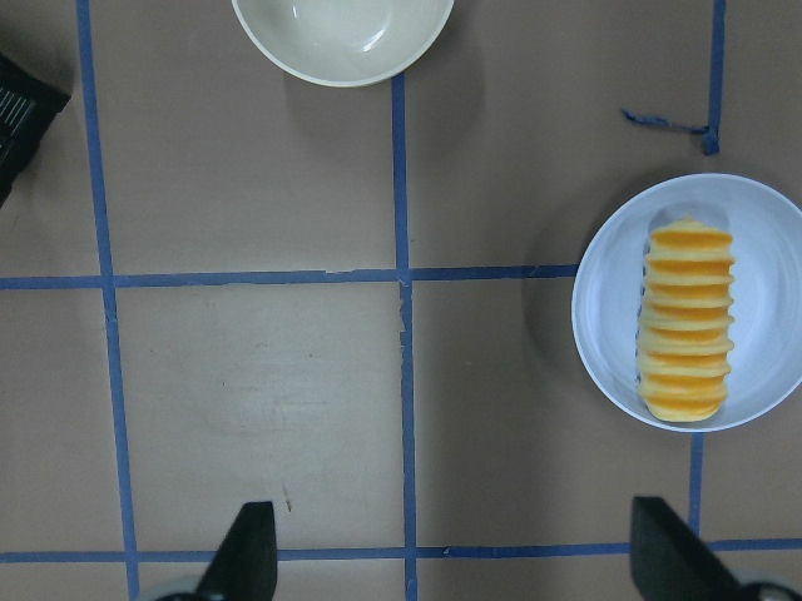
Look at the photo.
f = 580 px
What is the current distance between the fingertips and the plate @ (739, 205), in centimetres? Approx. 40.0 cm.
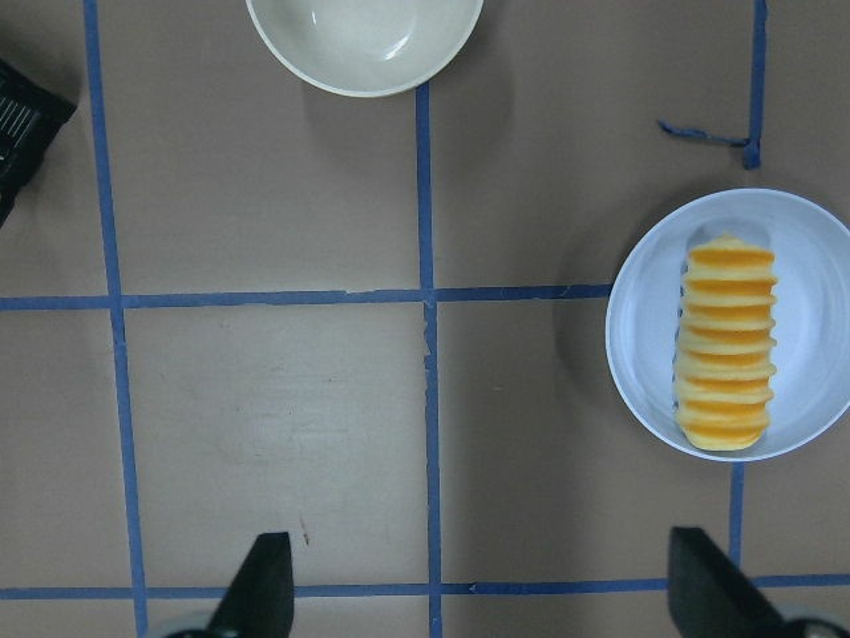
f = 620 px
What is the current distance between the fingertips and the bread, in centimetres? Approx. 33.1 cm.
